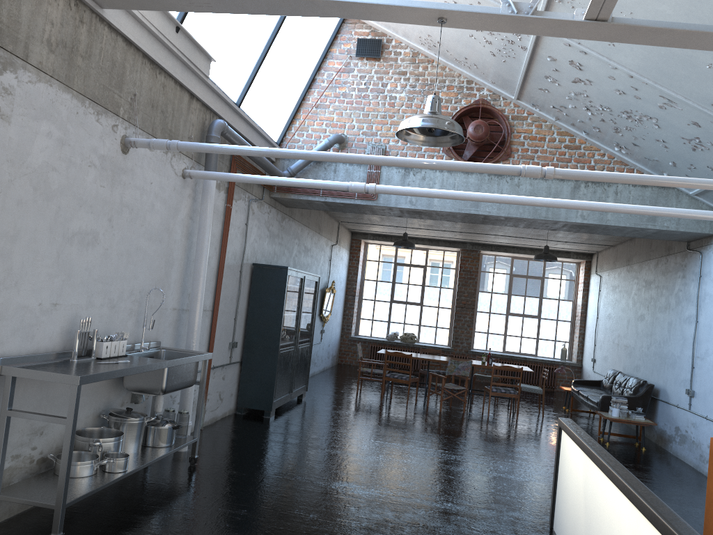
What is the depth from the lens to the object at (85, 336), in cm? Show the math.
Opposite edges: (79, 331), (73, 361)
Actual size across the line of sight ≈ 26.0 cm
Apparent size = √((79 − 73)² + (361 − 331)²) = 31 px
Focal length ≈ 620 px
Depth = focal length × actual size ÷ apparent size = 620 × 26.0 ÷ 31 = 520.0 cm
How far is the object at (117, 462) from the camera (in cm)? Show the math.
Opposite edges: (103, 459), (128, 459)
Actual size across the line of sight ≈ 21.2 cm
Apparent size = 128 − 103 = 25 px
Depth = focal length × actual size ÷ apparent size = 620 × 21.2 ÷ 25 = 525.8 cm
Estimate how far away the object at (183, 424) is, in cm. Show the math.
Opposite edges: (183, 411), (181, 438)
Actual size across the line of sight ≈ 28.3 cm
Apparent size = √((183 − 181)² + (438 − 411)²) = 27 px
Depth = focal length × actual size ÷ apparent size = 620 × 28.3 ÷ 27 = 649.9 cm
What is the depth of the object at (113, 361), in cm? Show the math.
Opposite edges: (96, 362), (130, 360)
Actual size across the line of sight ≈ 28.2 cm
Apparent size = √((130 − 96)² + (362 − 360)²) = 34 px
Depth = focal length × actual size ÷ apparent size = 620 × 28.2 ÷ 34 = 514.2 cm
